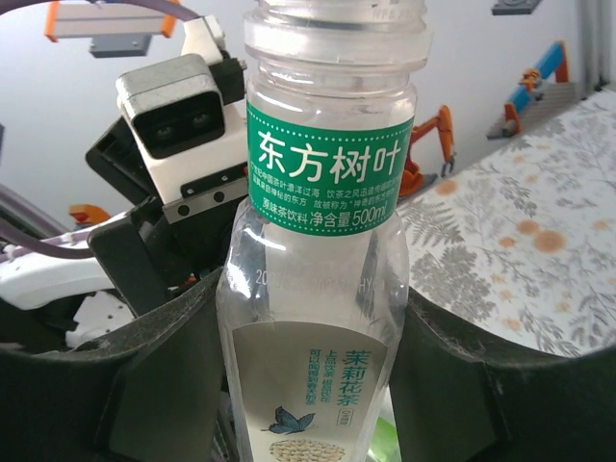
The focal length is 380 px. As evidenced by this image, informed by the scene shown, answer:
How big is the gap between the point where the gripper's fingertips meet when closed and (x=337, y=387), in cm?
4.8

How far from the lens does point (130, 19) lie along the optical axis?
1.766 ft

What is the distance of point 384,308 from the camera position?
0.104 meters

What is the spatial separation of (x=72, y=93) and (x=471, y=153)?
0.743 metres

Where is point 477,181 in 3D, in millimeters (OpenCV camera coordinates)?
(311, -89, 698)

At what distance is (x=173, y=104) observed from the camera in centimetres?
16.8

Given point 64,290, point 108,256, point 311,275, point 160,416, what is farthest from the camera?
point 64,290

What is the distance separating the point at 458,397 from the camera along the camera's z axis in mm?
66

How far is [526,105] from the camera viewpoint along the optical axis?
29.79 inches

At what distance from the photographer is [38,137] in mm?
605

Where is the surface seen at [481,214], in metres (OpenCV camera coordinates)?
(0.293, -0.026, 0.644)

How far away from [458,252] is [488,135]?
0.313m

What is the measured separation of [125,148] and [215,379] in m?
0.168

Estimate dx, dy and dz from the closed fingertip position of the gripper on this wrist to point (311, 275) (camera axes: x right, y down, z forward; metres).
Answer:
(0.002, -0.007, -0.052)

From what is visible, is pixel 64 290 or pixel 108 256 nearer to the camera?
pixel 108 256

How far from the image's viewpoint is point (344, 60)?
0.075 metres

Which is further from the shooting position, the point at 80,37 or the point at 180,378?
the point at 80,37

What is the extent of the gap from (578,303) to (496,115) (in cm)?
42.8

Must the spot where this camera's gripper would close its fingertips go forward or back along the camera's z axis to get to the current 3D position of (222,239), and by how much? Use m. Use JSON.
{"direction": "forward", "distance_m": 0.065}

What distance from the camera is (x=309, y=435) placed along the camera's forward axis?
0.408ft

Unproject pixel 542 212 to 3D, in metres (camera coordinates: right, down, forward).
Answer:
(0.364, -0.027, 0.588)

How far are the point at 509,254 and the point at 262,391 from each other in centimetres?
55.5

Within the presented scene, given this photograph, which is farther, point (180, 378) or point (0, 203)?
point (0, 203)

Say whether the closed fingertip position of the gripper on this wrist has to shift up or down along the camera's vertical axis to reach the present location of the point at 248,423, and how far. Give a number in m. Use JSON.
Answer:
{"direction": "down", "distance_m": 0.046}

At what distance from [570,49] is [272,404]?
863 mm

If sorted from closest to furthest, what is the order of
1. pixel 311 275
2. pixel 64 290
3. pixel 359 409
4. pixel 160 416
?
pixel 160 416 < pixel 311 275 < pixel 359 409 < pixel 64 290

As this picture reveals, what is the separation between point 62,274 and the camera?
38.9 centimetres
